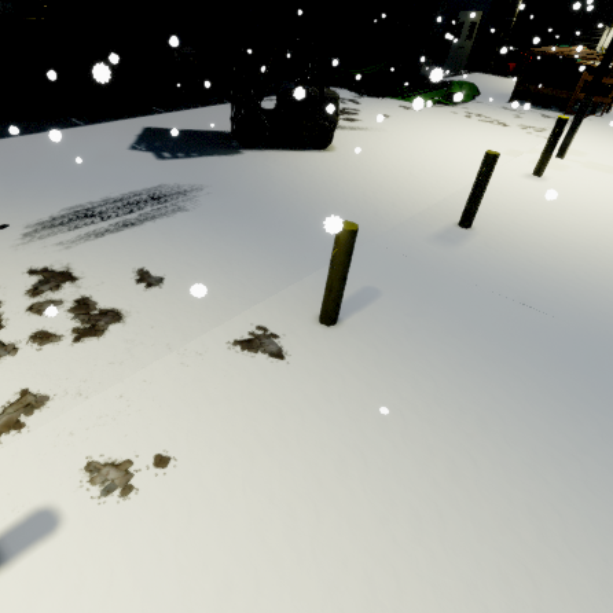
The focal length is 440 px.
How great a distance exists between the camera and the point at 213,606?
8.06 ft

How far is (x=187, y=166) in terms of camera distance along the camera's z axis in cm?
910

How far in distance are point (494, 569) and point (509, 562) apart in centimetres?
14

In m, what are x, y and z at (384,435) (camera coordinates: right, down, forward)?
(0.64, 1.10, 3.77)

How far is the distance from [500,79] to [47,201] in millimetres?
24256

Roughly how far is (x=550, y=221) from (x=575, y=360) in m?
4.12

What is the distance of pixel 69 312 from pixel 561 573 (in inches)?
197

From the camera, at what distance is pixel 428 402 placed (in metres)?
4.19

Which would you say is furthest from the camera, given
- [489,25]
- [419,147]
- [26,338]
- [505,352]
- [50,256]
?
[489,25]

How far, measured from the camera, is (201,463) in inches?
128

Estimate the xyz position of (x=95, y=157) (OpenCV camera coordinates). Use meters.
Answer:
(-4.46, -3.11, 9.01)

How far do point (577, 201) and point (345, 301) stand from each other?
654 cm

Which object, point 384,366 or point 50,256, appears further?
point 50,256

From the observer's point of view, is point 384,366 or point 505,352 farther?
point 505,352

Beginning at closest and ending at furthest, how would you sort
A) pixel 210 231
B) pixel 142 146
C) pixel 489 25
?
pixel 210 231
pixel 142 146
pixel 489 25

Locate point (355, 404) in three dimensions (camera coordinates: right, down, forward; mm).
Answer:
(419, 904, 4011)

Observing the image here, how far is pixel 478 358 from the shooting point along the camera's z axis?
4.85 metres

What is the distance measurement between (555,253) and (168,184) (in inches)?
260

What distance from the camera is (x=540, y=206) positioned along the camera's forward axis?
8959 millimetres

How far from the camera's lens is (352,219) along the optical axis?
7.87m

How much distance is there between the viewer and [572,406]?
14.6 ft

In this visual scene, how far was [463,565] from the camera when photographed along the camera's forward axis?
116 inches
